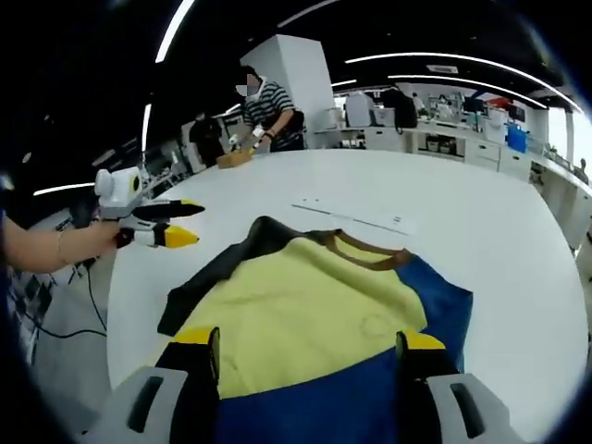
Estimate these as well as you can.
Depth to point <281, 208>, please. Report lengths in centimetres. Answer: The camera is 47.9 cm from point <281, 208>.
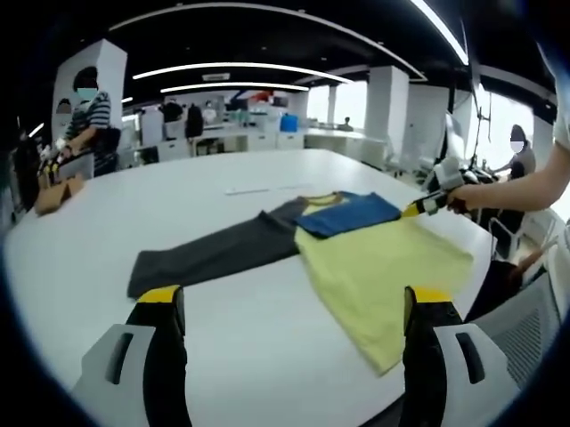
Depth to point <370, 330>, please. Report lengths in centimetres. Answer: The camera is 18.9 cm from point <370, 330>.
